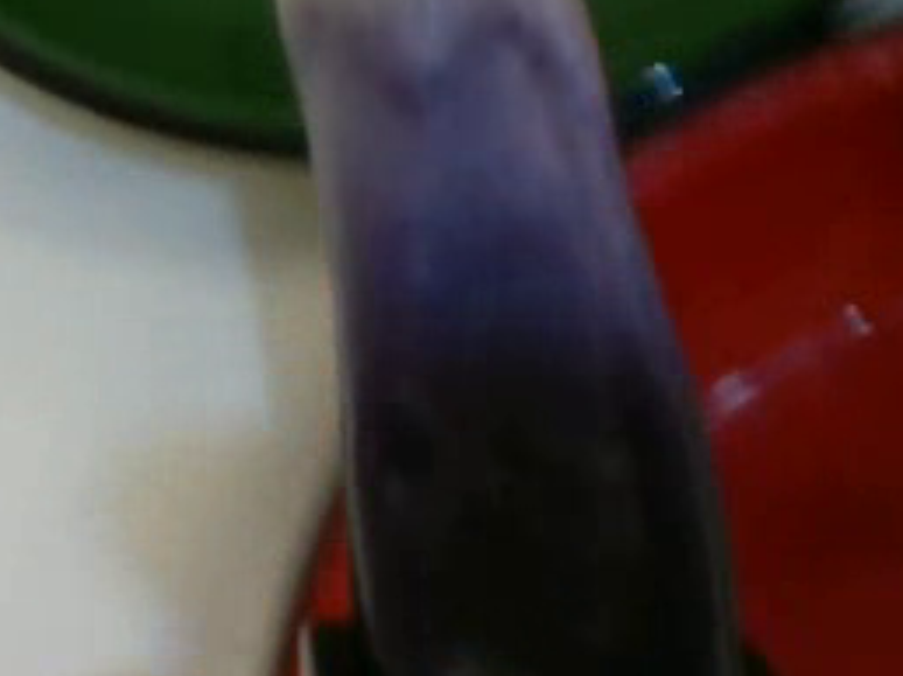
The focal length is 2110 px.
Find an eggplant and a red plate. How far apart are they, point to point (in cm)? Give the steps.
Eggplant: pixel (544, 569), depth ≈ 15.3 cm
Red plate: pixel (901, 236), depth ≈ 30.8 cm
Difference across the image ≈ 8.7 cm
Depth difference = 30.8 - 15.3 = 15.5 cm
Straight-line distance = sqrt(difference across the image^2 + depth difference^2) = sqrt(8.7^2 + 15.5^2) = 17.8 cm
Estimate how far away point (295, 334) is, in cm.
34.0
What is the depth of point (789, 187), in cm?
29.7
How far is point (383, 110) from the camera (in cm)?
16.0
